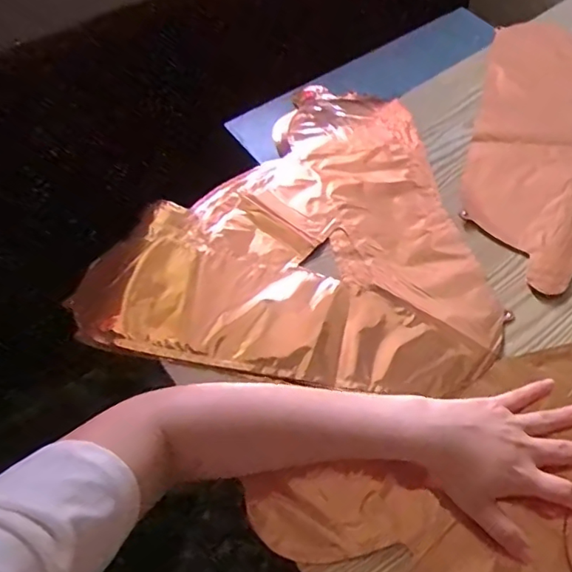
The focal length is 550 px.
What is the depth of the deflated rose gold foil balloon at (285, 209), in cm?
58.5
